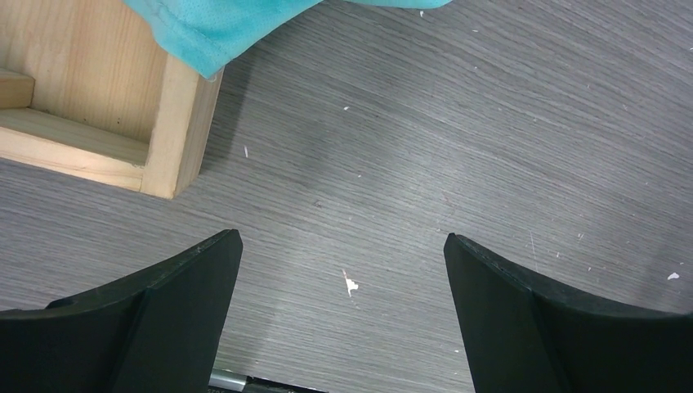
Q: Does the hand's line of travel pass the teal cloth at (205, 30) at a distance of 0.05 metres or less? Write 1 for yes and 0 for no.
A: 0
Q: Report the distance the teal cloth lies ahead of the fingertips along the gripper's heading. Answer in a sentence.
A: It's 0.071 metres.
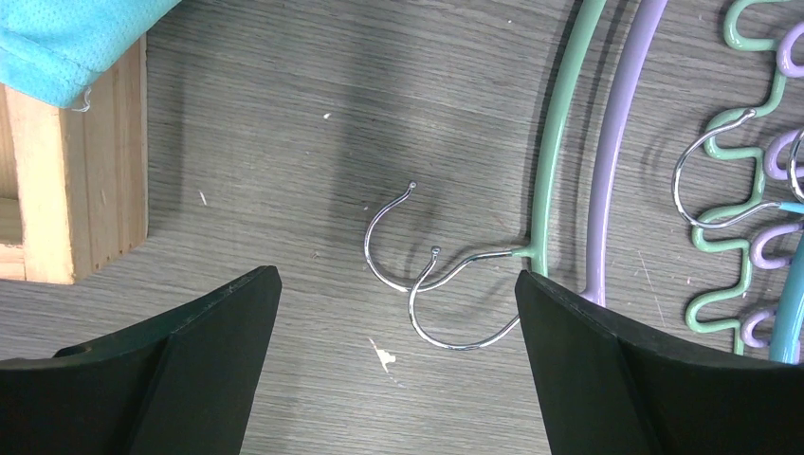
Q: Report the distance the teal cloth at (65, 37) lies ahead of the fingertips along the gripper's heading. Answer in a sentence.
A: It's 0.036 metres.
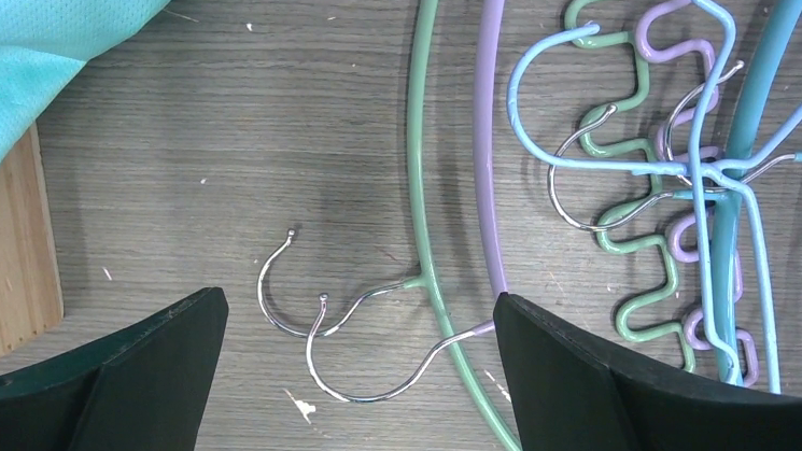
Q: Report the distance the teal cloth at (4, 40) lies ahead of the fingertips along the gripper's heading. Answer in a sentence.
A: It's 0.047 metres.
